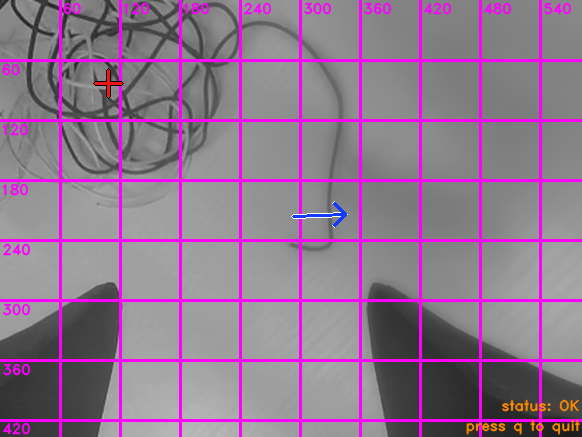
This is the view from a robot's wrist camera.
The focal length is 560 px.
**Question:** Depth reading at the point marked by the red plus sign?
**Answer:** 27.9 centimetres

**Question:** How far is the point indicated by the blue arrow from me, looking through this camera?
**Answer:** 25.2 centimetres

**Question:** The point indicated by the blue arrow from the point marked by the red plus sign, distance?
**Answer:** 13.8 centimetres

